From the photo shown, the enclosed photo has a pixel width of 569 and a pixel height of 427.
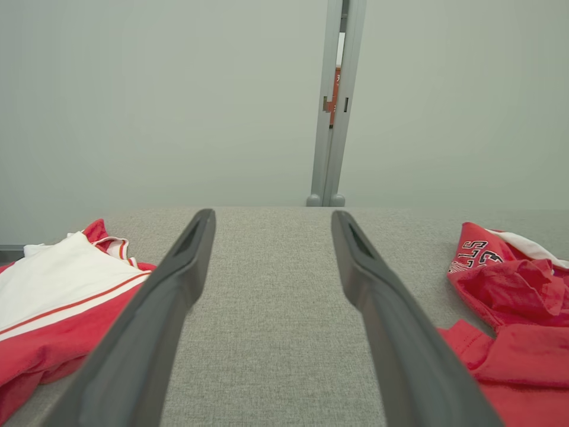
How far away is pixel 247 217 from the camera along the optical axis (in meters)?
0.429

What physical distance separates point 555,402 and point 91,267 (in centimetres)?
37.9

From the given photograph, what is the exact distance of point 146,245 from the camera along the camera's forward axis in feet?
1.149

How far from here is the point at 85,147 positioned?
0.683m

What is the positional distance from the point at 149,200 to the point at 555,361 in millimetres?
801

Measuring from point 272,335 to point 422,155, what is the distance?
70.5cm

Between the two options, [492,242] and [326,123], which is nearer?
[492,242]

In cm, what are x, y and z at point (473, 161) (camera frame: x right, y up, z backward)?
(50.9, 14.2, -80.7)

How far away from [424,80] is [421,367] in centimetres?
78.5

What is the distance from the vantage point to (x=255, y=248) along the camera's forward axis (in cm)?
35.0

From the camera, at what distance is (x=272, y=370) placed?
0.220 m

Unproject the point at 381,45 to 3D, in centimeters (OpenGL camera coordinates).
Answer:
(21.8, 37.8, -65.1)

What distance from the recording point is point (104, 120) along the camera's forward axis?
0.658 m

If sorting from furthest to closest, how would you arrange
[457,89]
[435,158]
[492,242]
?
1. [435,158]
2. [457,89]
3. [492,242]

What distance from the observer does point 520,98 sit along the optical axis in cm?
73.6

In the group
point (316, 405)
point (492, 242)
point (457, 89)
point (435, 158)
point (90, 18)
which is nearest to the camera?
point (316, 405)

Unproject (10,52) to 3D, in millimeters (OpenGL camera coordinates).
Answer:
(-612, 361, -565)

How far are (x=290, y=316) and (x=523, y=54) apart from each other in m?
0.839

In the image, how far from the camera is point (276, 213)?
45.2 cm

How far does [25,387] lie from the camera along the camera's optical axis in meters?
0.176

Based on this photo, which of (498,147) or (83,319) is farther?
(498,147)

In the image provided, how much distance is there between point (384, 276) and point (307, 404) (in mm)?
168
